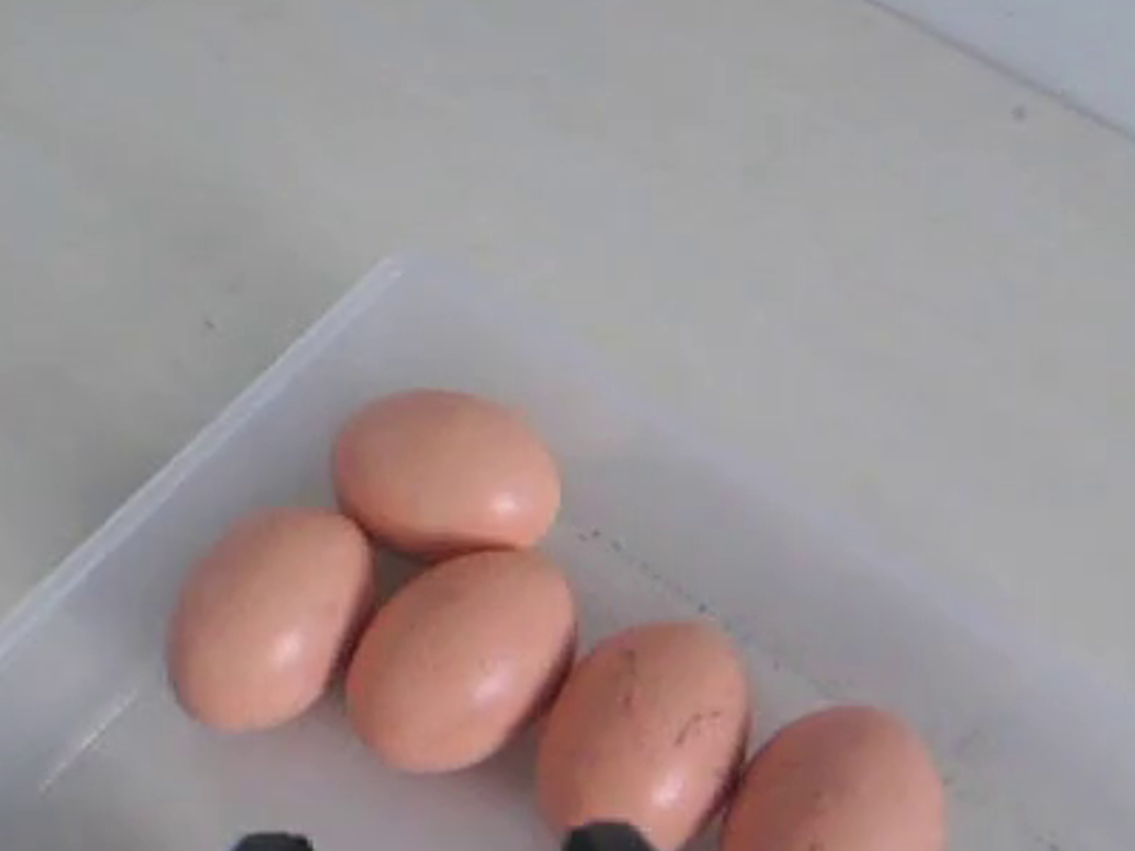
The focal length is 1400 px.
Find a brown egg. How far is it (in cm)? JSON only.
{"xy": [832, 841], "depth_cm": 28.2}
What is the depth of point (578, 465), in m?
0.38
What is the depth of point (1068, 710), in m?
0.34
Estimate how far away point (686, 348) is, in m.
0.39
